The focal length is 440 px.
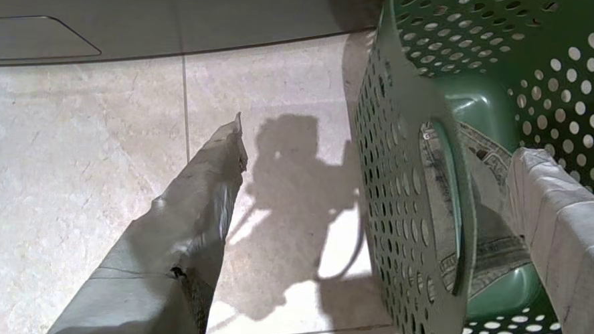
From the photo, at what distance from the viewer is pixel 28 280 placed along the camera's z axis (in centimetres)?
59.0

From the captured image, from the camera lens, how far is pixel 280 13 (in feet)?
1.708

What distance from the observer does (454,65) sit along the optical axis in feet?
1.736

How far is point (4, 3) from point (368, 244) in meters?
0.479

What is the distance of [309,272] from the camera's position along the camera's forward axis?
58.3 cm

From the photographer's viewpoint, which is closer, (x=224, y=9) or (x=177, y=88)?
(x=224, y=9)

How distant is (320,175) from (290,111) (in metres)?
0.099

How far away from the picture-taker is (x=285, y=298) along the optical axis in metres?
0.580

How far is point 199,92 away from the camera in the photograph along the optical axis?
2.019ft

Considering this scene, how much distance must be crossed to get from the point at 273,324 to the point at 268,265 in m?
0.077

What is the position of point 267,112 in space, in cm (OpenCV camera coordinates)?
(-3.9, -7.6, 61.0)

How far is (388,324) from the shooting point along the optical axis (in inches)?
22.36

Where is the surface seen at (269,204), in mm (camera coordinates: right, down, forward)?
(-36, 50, 595)

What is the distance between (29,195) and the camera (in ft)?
1.978

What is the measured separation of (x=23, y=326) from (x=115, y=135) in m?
0.271
